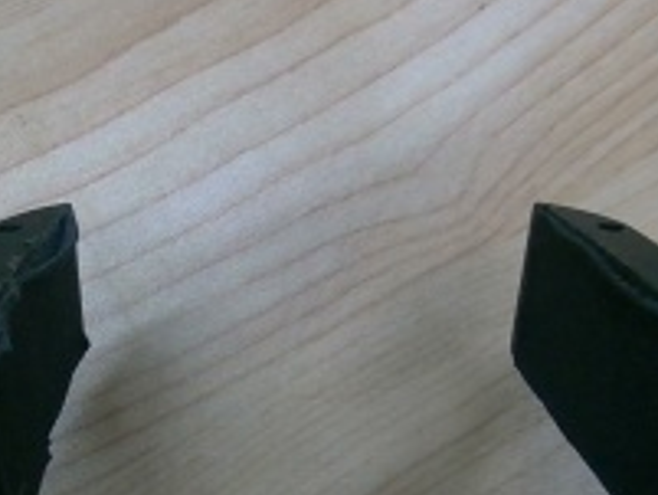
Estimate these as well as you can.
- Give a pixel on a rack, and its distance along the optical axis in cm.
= no rack in view
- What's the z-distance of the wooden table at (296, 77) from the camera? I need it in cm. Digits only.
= 13.4
